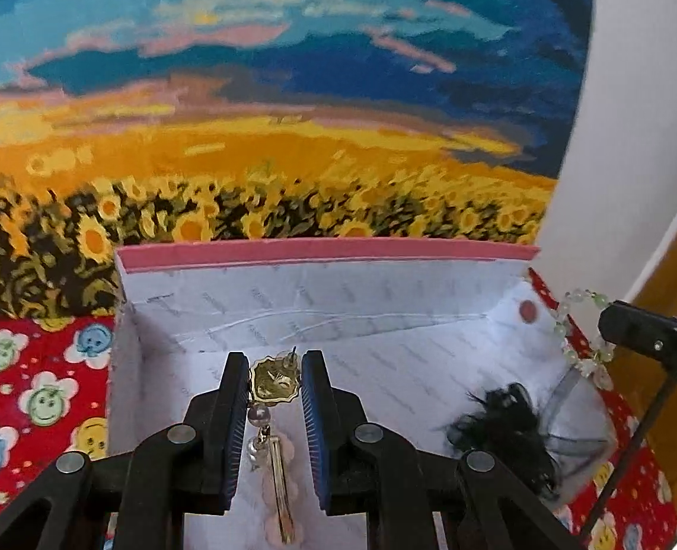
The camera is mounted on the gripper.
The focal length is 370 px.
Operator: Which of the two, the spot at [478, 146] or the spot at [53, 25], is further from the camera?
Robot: The spot at [478, 146].
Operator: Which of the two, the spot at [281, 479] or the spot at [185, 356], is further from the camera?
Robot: The spot at [185, 356].
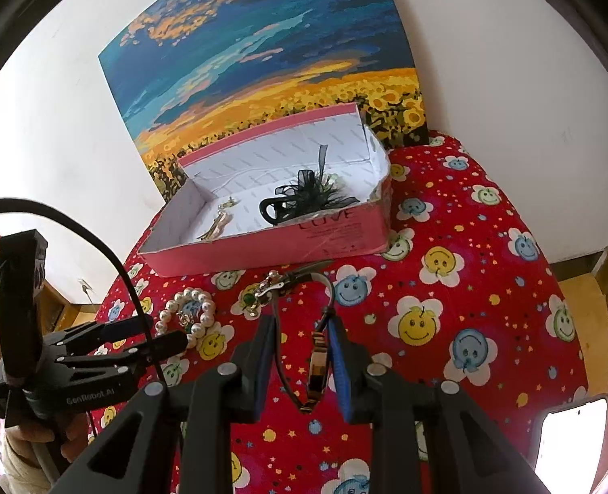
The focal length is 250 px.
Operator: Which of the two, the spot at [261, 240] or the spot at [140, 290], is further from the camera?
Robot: The spot at [140, 290].
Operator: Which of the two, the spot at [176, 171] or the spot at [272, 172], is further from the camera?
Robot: The spot at [176, 171].
